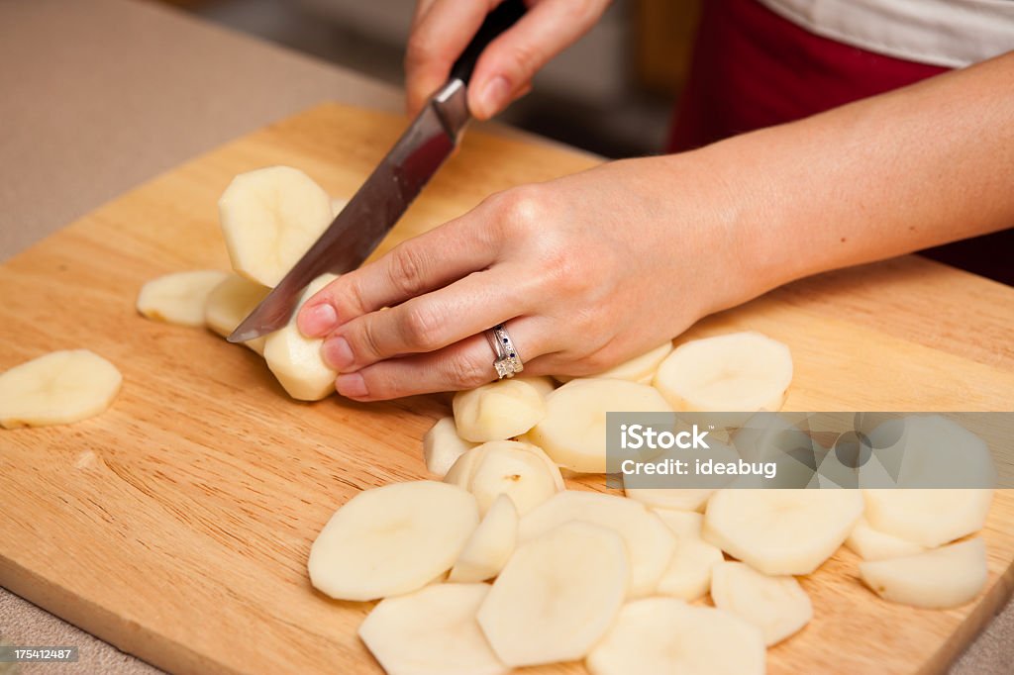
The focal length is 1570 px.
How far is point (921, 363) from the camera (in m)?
0.631
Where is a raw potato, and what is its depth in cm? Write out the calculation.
Location: (391, 539)
Opposite edges: (310, 576), (474, 503)
Span in the image = sqrt((474 - 310)**2 + (576 - 503)**2) = 180 px
Real span ~ 6.3 cm
Distance = focal length * real span / span in the image = 1570 * 6.3 / 180 = 55.0 cm
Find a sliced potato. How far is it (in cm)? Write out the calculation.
Location: (678, 640)
Opposite edges: (599, 642), (761, 642)
Span in the image = 761 - 599 = 162 px
Real span ~ 5.3 cm
Distance = focal length * real span / span in the image = 1570 * 5.3 / 162 = 51.4 cm
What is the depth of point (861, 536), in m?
0.552
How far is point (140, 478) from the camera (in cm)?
59.7
